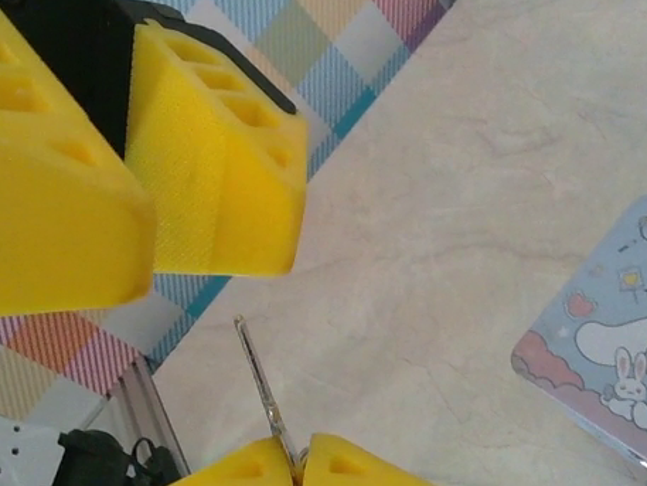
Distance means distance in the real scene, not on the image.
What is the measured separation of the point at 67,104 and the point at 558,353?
284 mm

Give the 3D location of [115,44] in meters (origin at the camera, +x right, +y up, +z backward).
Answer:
(-0.048, 0.046, -0.128)

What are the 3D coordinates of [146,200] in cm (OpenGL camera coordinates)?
(-2.3, 0.5, -7.1)

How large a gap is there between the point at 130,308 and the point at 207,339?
15.2cm

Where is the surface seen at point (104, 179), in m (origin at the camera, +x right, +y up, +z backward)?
(-0.028, 0.008, -0.069)

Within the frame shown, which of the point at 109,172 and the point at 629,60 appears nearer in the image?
the point at 109,172

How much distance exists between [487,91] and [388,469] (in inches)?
23.42

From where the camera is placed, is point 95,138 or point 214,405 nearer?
point 95,138

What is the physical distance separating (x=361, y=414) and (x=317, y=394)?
5.9 centimetres

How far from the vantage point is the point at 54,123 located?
2.88 inches

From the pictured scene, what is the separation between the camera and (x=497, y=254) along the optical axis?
0.470m

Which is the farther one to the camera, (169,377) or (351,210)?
(169,377)

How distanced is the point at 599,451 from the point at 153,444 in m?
0.483

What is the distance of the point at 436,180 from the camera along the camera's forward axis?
0.581 metres

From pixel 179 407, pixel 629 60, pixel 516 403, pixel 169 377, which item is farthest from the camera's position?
pixel 169 377

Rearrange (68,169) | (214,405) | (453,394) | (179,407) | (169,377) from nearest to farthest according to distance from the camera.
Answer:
(68,169), (453,394), (214,405), (179,407), (169,377)

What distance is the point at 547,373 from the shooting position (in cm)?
29.7

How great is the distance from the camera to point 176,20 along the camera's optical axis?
132mm

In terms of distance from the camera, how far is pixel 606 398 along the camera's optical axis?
0.270 metres

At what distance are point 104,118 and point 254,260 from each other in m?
0.061

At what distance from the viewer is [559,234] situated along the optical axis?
0.441 meters

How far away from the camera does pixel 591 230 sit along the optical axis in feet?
1.393

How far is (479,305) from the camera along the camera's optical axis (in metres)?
0.451
